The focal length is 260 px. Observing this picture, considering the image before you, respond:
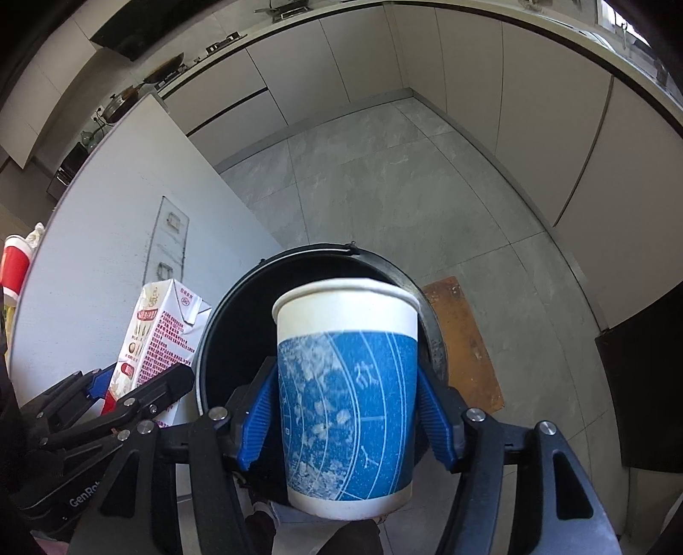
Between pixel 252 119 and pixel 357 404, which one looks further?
pixel 252 119

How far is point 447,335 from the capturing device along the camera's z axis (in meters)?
0.414

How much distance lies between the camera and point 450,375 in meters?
0.389

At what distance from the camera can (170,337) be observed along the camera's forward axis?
13.0 cm

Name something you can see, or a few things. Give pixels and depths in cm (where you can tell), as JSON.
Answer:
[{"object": "red cup", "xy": [15, 265]}, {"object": "paper cup", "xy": [346, 384], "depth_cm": 8.2}, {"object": "black trash bin", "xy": [325, 252], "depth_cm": 24.7}]

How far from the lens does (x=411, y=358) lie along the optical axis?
0.097m

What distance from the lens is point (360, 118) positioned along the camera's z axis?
1440 millimetres

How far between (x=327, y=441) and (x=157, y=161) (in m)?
0.510

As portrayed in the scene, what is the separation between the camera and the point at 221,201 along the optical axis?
1.840 feet

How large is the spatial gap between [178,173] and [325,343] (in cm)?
51.5

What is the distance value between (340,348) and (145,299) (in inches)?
5.92

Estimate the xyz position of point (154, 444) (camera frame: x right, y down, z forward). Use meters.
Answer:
(-0.055, 0.044, 0.052)

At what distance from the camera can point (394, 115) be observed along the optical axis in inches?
53.87

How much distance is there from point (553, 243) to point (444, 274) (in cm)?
52.9

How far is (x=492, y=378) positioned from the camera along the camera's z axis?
0.369 metres

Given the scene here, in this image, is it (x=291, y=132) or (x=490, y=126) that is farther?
(x=291, y=132)

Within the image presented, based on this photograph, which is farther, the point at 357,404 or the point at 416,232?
the point at 416,232

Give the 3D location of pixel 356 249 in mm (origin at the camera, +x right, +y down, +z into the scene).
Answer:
(13, -41, 237)
